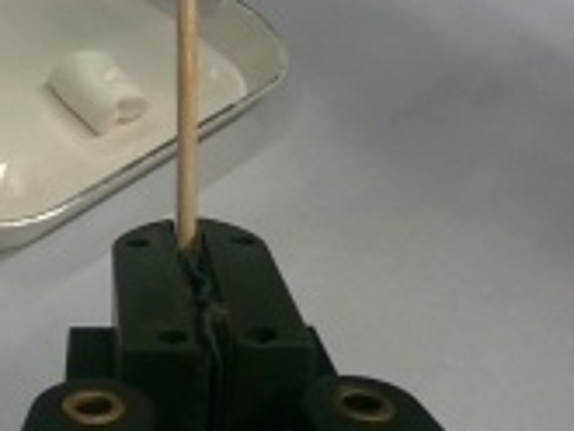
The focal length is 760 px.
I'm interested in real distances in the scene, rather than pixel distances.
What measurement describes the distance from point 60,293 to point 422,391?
0.10m

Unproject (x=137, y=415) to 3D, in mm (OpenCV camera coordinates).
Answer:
(-14, 19, 70)

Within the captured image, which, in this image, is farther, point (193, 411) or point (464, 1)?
point (464, 1)

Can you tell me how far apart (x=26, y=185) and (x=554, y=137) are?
8.21 inches

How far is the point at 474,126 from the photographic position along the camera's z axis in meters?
0.31

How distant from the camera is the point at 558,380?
235 millimetres

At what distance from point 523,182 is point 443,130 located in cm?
3.3

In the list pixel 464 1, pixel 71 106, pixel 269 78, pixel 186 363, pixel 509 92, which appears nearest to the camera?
pixel 186 363

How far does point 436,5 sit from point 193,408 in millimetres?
317

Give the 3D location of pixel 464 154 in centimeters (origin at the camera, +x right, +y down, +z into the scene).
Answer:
(6.1, -2.1, 29.4)

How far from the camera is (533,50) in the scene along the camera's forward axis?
364mm

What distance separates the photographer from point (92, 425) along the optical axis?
0.07 m

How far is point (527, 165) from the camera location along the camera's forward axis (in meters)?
0.30

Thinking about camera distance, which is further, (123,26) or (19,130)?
(123,26)

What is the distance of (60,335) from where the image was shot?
182 mm

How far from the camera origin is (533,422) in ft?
0.72

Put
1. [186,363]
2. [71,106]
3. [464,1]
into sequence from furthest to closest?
[464,1]
[71,106]
[186,363]

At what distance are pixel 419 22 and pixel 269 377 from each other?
0.960 ft

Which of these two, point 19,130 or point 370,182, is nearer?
point 19,130

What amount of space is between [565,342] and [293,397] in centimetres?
18.7

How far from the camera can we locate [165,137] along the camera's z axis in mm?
242

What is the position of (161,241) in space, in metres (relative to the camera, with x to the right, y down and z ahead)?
(-0.018, 0.004, 0.109)

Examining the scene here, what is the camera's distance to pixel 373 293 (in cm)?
23.2
